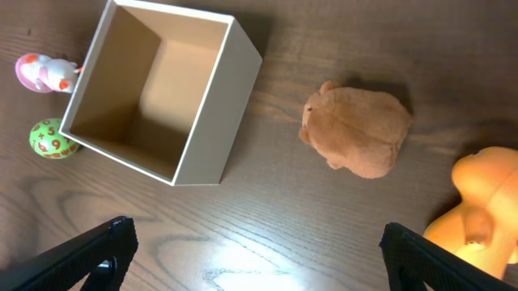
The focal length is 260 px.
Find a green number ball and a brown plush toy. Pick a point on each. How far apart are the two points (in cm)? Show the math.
Green number ball: at (54, 146), depth ≈ 39.5 cm
Brown plush toy: at (357, 120), depth ≈ 24.4 cm
Gap in the image plane ≈ 40.1 cm
Depth gap = 39.5 − 24.4 = 15.1 cm
Distance = √(gap in the image plane² + depth gap²) = √(40.1² + 15.1²) = 42.8 cm
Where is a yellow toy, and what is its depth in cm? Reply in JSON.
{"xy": [473, 231], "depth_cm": 21.2}
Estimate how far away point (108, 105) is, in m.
0.364
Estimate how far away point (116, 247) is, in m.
0.086
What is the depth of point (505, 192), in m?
0.215
